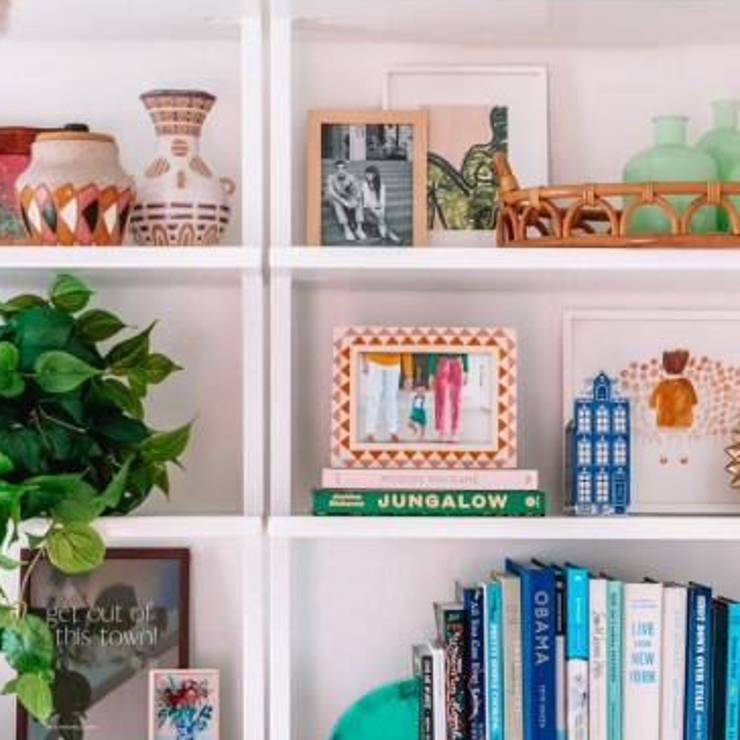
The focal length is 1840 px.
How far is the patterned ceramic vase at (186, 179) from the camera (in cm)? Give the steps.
Edge pixels: (193, 89), (177, 246)
Real span: about 20.8 cm
Span in the image = sqrt((193 - 177)^2 + (246 - 89)^2) = 158 px
Depth = focal length * real span / span in the image = 1840 * 20.8 / 158 = 242.2 cm
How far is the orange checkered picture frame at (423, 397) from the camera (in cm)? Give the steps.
Edge pixels: (331, 397), (517, 397)
Real span: about 24.9 cm
Span in the image = 517 - 331 = 186 px
Depth = focal length * real span / span in the image = 1840 * 24.9 / 186 = 246.3 cm
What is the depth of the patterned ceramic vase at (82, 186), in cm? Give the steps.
Edge pixels: (76, 125), (76, 246)
Real span: about 15.7 cm
Span in the image = 246 - 125 = 121 px
Depth = focal length * real span / span in the image = 1840 * 15.7 / 121 = 238.7 cm
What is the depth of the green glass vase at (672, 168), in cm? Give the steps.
Edge pixels: (672, 115), (672, 233)
Real span: about 15.6 cm
Span in the image = 233 - 115 = 118 px
Depth = focal length * real span / span in the image = 1840 * 15.6 / 118 = 243.3 cm
